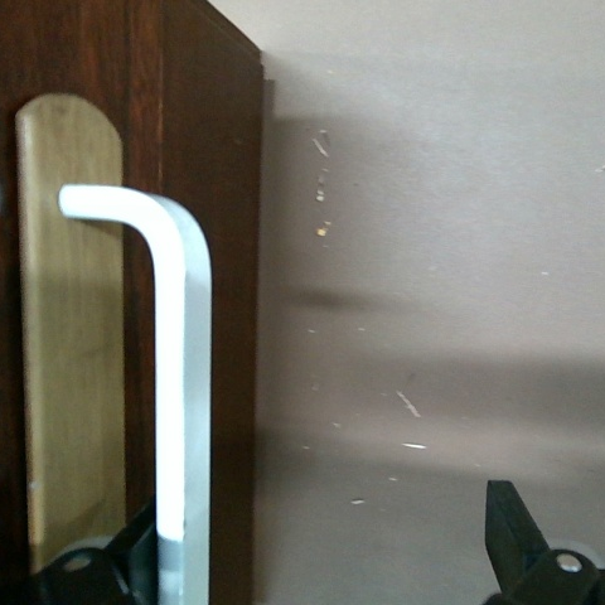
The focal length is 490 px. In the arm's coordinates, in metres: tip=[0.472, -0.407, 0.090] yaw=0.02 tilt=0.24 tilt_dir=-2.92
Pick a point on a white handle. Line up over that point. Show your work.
White handle: pixel (170, 230)
Going straight down, the gripper lands at: (398, 400)
Offset right in the picture ≈ -0.027 m
Offset up in the picture ≈ 0.087 m
Picture right, in the arm's axes = (cos(yaw), sin(yaw)) = (cos(0.02), sin(0.02)) = (1.000, 0.020)
Picture up, in the arm's axes = (-sin(yaw), cos(yaw)) = (-0.020, 1.000)
Move = offset right * picture right + offset up * picture up = -0.027 * (1.000, 0.020) + 0.087 * (-0.020, 1.000) = (-0.029, 0.086) m
New position = tip + move = (0.472, -0.407) + (-0.029, 0.086) = (0.443, -0.321) m
Distance to move = sqrt((-0.029)^2 + 0.086^2) = 0.091 m
Lined up before the move (within 0.02 m)? 0.091 >= 0.02, so no
